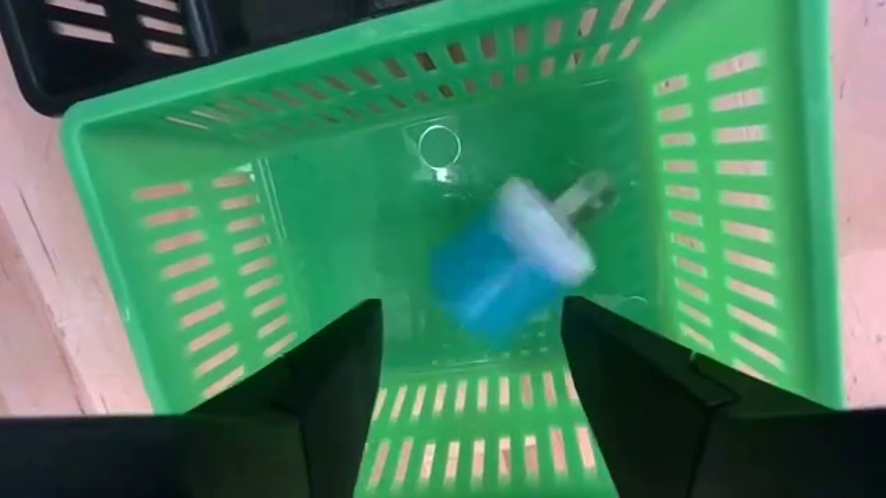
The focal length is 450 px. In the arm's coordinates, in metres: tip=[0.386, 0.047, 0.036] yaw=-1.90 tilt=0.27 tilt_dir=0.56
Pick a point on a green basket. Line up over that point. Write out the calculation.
Green basket: at (281, 170)
Going straight down, the gripper lands at: (491, 300)
Gap right in the picture ≈ -0.074 m
Gap up in the picture ≈ 0.035 m
Picture right, in the arm's axes = (cos(yaw), sin(yaw)) = (cos(-1.90), sin(-1.90)) = (-0.323, -0.946)
Picture up, in the arm's axes = (-sin(yaw), cos(yaw)) = (0.946, -0.323)
Move = gap right * picture right + gap up * picture up = -0.074 * (-0.323, -0.946) + 0.035 * (0.946, -0.323) = (0.057, 0.059) m
New position = tip + move = (0.386, 0.047) + (0.057, 0.059) = (0.443, 0.106) m
Length of the move = sqrt(0.057^2 + 0.059^2) = 0.082 m
Lined up already (within 0.02 m)? 0.082 >= 0.02, so no
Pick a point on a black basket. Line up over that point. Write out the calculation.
Black basket: at (90, 47)
Going straight down, the gripper lands at: (491, 300)
Gap right in the picture ≈ -0.102 m
Gap up in the picture ≈ 0.067 m
Picture right, in the arm's axes = (cos(yaw), sin(yaw)) = (cos(-1.90), sin(-1.90)) = (-0.323, -0.946)
Picture up, in the arm's axes = (-sin(yaw), cos(yaw)) = (0.946, -0.323)
Move = gap right * picture right + gap up * picture up = -0.102 * (-0.323, -0.946) + 0.067 * (0.946, -0.323) = (0.096, 0.075) m
New position = tip + move = (0.386, 0.047) + (0.096, 0.075) = (0.482, 0.122) m
Length of the move = sqrt(0.096^2 + 0.075^2) = 0.122 m
Lined up already (within 0.02 m)? 0.122 >= 0.02, so no
